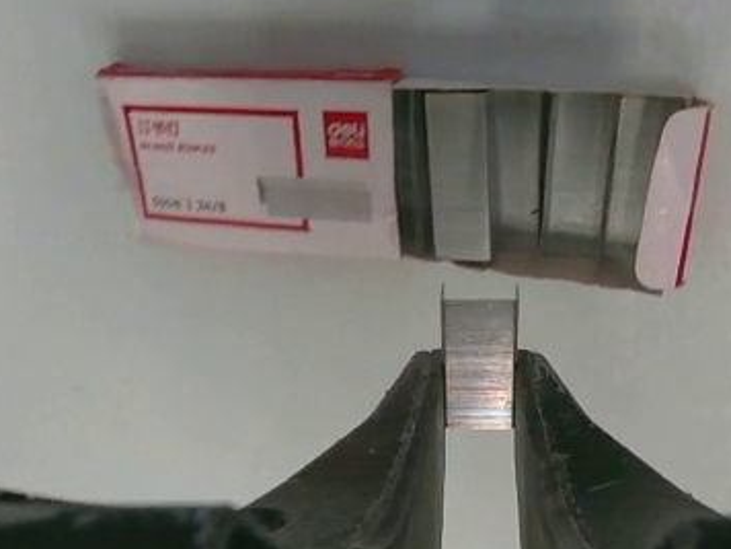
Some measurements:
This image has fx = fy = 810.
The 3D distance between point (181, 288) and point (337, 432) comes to 5.4cm.
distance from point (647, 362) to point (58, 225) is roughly 15.0cm
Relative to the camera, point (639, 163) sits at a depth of 15.1cm.
